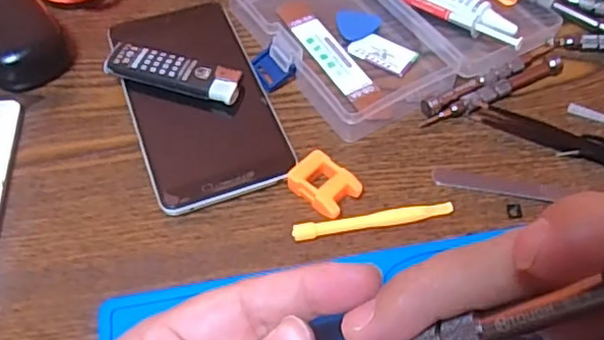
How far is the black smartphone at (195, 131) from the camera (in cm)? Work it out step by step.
Opposite edges: (172, 12), (232, 198)
Physical size parallel to the image plane: about 11.5 cm
Apparent size = sqrt((232 - 172)^2 + (198 - 12)^2) = 195 px
Focal length: about 630 px
Distance from the camera = focal length * physical size / apparent size = 630 * 11.5 / 195 = 37.2 cm
